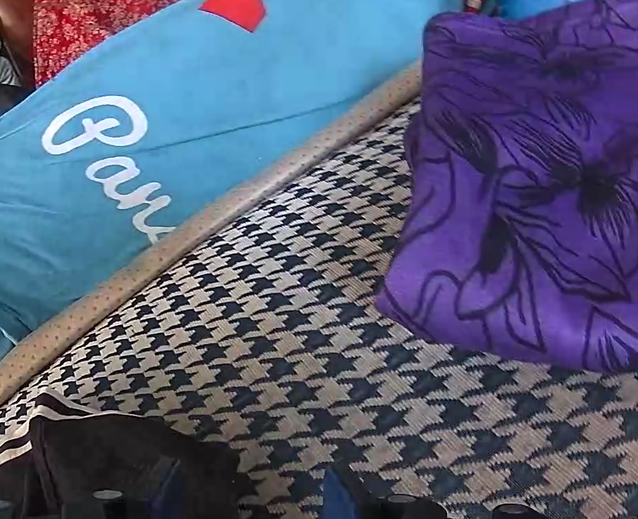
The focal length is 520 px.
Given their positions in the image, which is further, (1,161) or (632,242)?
(1,161)

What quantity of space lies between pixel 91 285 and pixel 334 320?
0.224 m

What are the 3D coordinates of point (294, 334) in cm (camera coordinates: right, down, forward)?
(-1.4, 4.1, 28.2)

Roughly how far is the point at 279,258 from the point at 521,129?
17.9 cm

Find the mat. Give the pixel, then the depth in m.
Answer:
[388,397], 0.231 m

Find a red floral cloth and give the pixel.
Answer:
[82,14]

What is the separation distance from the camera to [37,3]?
988mm

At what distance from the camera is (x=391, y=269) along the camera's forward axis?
0.614ft

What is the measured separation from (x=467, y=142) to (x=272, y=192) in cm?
22.9

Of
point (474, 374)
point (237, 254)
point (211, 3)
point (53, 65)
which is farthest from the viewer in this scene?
point (53, 65)

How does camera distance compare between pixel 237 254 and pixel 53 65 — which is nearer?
pixel 237 254

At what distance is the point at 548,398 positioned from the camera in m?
0.200

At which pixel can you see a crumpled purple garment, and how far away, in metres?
(595, 180), 0.204 metres

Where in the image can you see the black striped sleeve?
(116, 445)

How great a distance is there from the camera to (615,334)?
0.165 metres

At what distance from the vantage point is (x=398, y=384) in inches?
9.22

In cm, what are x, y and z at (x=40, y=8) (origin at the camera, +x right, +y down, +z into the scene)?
(-62.2, -63.0, 99.9)

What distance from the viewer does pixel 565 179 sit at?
20.8 centimetres

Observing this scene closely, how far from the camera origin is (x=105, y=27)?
105.0 cm

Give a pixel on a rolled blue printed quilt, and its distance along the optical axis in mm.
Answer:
(179, 112), 413 mm

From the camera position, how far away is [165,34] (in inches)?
16.14

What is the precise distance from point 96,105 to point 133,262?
137 millimetres
